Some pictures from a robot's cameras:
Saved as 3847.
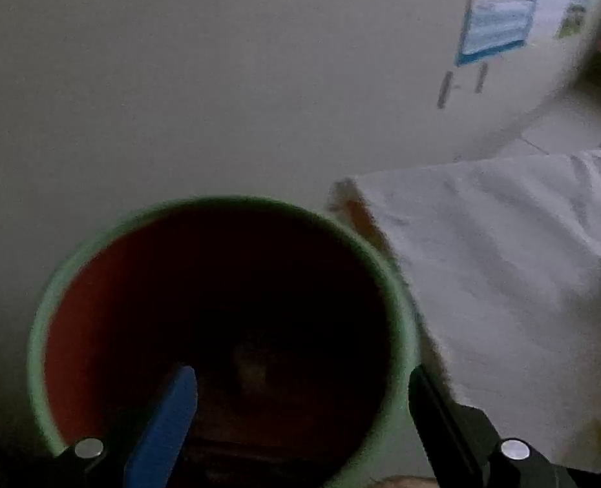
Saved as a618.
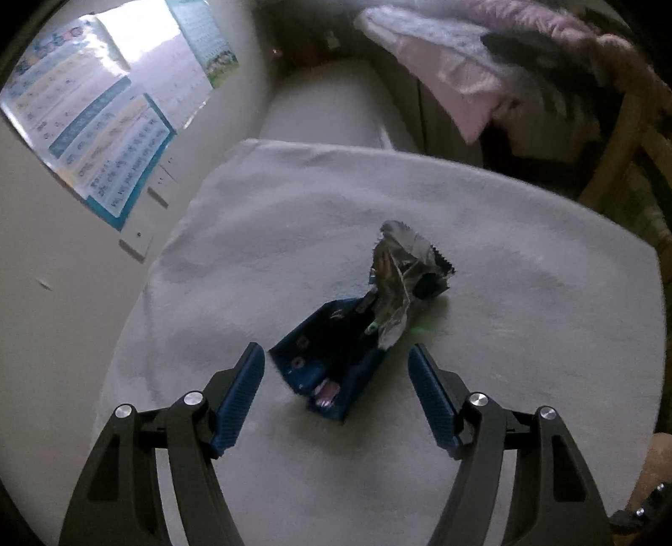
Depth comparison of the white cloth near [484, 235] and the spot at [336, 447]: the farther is the white cloth near [484, 235].
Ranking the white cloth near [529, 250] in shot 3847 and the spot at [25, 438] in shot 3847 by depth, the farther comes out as the spot at [25, 438] in shot 3847.
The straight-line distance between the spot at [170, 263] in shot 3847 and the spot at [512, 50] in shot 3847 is 948 mm.
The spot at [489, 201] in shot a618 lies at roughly 186 mm from the camera.
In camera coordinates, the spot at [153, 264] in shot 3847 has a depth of 307 mm.
